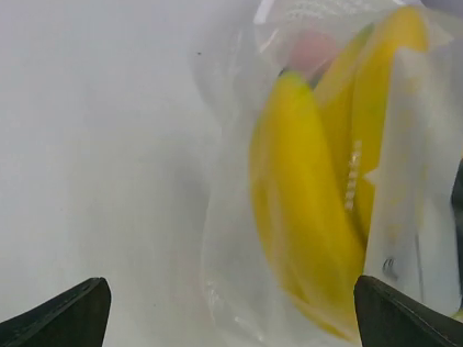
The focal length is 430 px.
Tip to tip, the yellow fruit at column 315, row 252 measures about 128 mm.
